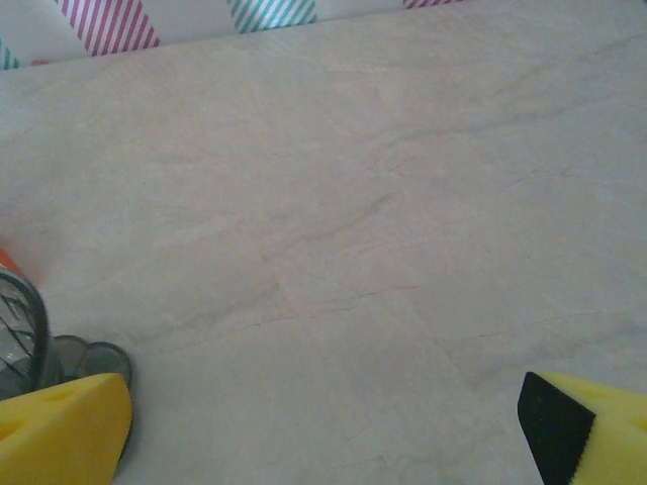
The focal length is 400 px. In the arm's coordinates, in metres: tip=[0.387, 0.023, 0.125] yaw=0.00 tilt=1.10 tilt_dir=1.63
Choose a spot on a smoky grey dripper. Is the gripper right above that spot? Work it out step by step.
Smoky grey dripper: pixel (21, 333)
Spot straight below the gripper: (355, 463)
Error right in the image ≈ -0.124 m
Error up in the image ≈ 0.037 m
Image right, in the arm's axes = (cos(yaw), sin(yaw)) = (cos(0.00), sin(0.00)) = (1.000, 0.000)
Image up, in the arm's axes = (-sin(yaw), cos(yaw)) = (0.000, 1.000)
Move = error right × image right + error up × image up = -0.124 × (1.000, 0.000) + 0.037 × (0.000, 1.000) = (-0.124, 0.037) m
Target = tip + move = (0.387, 0.023) + (-0.124, 0.037) = (0.263, 0.060) m
Length of the move = √((-0.124)² + 0.037²) = 0.129 m
Lined up (within 0.02 m)? 0.129 ≥ 0.02, so no
